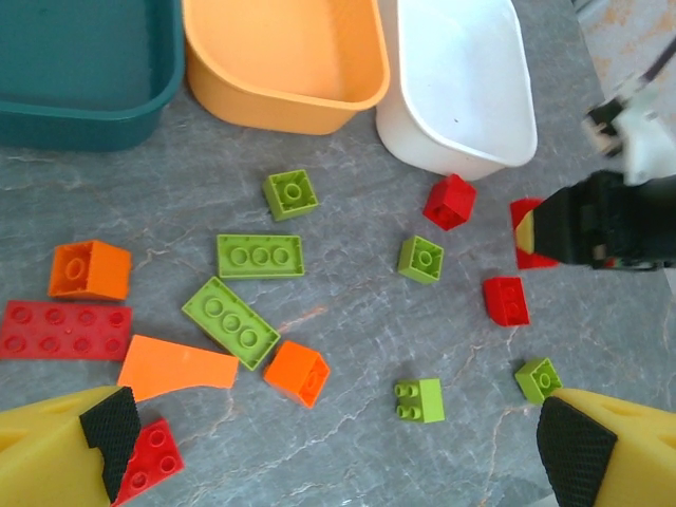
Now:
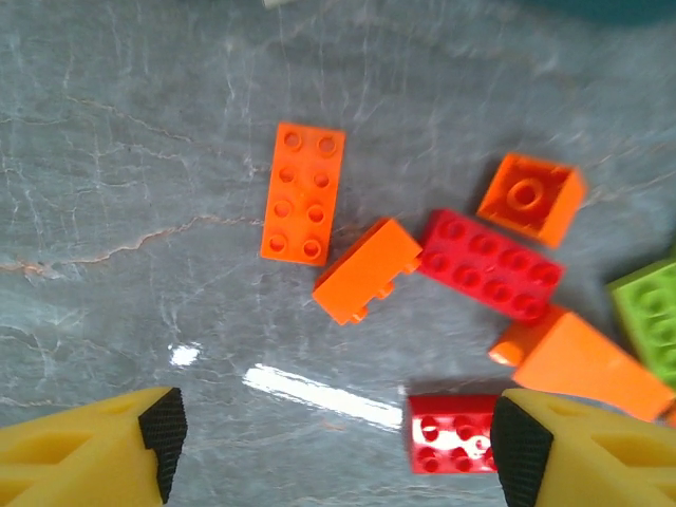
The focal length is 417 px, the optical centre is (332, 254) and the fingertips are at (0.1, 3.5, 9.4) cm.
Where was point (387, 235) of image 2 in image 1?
out of view
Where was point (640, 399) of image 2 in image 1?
[218, 372]
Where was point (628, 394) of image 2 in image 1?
[208, 373]
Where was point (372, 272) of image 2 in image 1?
out of view
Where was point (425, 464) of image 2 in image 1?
out of view
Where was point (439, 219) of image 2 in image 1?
[8, 311]
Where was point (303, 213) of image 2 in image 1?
out of view
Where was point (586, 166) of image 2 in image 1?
[132, 238]
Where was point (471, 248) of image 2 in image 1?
[44, 322]
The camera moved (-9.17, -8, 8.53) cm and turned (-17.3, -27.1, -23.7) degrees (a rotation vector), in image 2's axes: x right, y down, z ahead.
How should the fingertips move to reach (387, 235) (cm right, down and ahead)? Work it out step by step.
Match in image 1: out of view, so can't triangulate
Depth by eye ~ 17.5 cm
Right of the camera = (x - centre x) * depth / focal length = (387 - 332) * 17.5 / 417 = 2.3 cm
Down from the camera = (y - centre y) * depth / focal length = (235 - 254) * 17.5 / 417 = -0.8 cm
Offset = (right, down, depth) - fingertips = (2.3, -0.8, 17.5) - (0.1, 3.5, 9.4) = (2.2, -4.3, 8.1) cm
Would closing now pinch that exact spot? no
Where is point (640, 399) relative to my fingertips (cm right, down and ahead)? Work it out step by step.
Match in image 1: (218, 372)
Lens distortion: small
Without the rotation = (218, 372) rotated by (17.3, 27.1, 23.7) degrees = (405, 230)
Disparity in x = 405 - 640 = -235 px
Pixels from centre = 405 - 332 = 73 px
Depth = (focal length * move right - pixels from centre * move ahead) / disparity = (417 * (-9.17) - 73 * 8.53) / (-235) = (-3823.89 - 622.69) / (-235) = -4446.58 / (-235) = 18.9 cm
Right of the camera ~ 14.1 cm
Down from the camera ~ 6.7 cm
Offset = (right, down, depth) - fingertips = (14.1, 6.7, 18.9) - (0.1, 3.5, 9.4) = (14.0, 3.2, 9.5) cm
Would closing now pinch that exact spot? no
